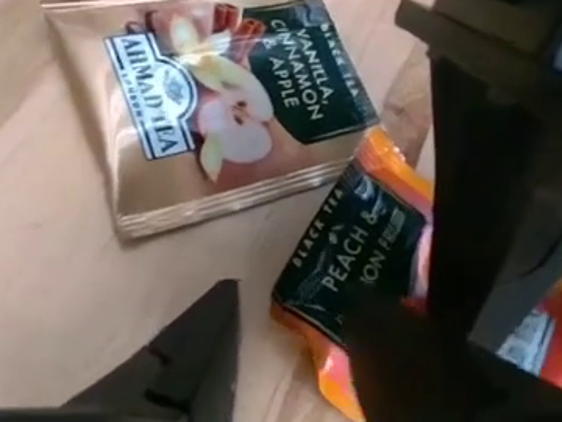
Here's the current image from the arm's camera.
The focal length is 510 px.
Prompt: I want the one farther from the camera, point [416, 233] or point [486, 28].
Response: point [416, 233]

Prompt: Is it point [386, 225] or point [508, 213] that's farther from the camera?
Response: point [386, 225]

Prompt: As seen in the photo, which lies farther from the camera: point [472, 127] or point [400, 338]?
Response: point [472, 127]

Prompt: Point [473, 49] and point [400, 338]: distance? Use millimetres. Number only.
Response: 50

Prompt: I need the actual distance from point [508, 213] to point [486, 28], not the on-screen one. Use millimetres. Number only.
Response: 34

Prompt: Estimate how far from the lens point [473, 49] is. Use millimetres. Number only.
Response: 88

